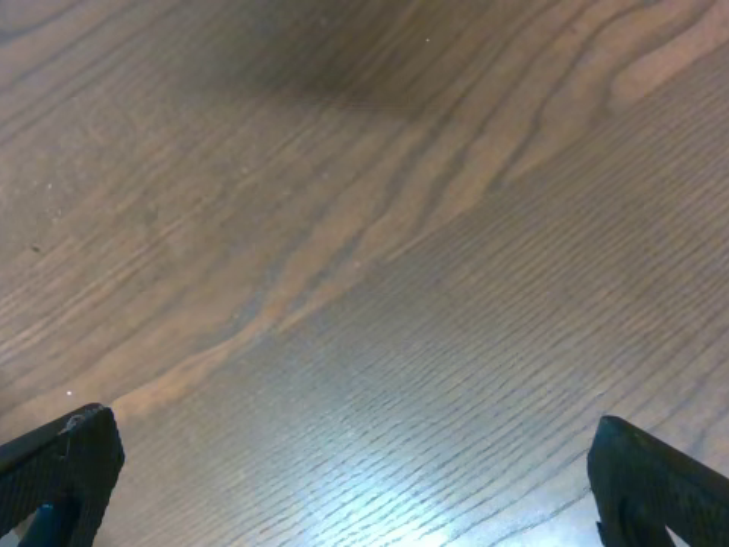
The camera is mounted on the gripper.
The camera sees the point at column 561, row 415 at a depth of 11 inches.
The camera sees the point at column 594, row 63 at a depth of 11 inches.
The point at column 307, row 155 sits 11 inches from the camera.
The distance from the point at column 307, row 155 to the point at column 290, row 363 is 5 inches.
